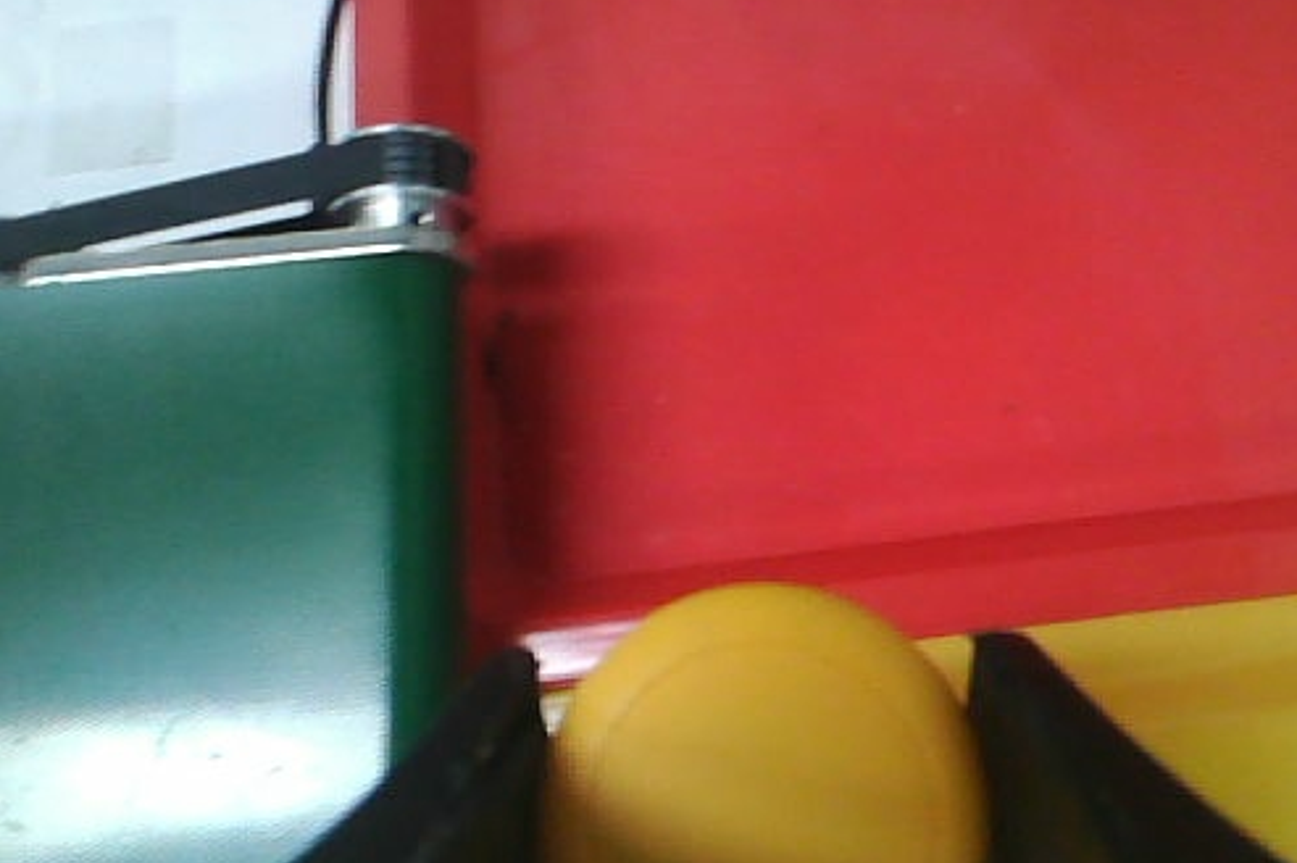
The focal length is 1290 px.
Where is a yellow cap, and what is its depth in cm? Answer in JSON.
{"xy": [764, 788], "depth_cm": 9.5}
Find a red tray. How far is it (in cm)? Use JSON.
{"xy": [1037, 203], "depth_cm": 31.9}
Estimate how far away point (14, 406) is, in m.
0.239
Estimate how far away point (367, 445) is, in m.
0.236
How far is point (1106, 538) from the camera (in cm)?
28.0
